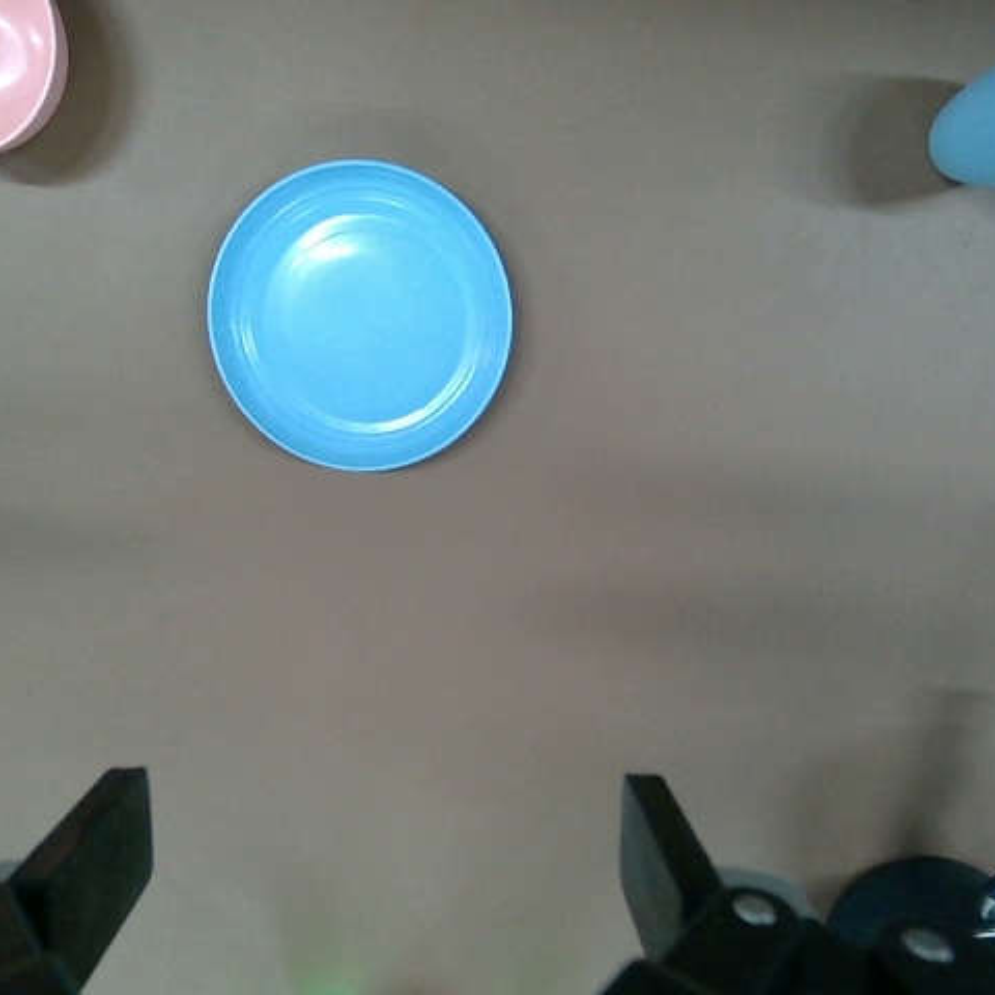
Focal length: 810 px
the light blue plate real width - 20.3 centimeters
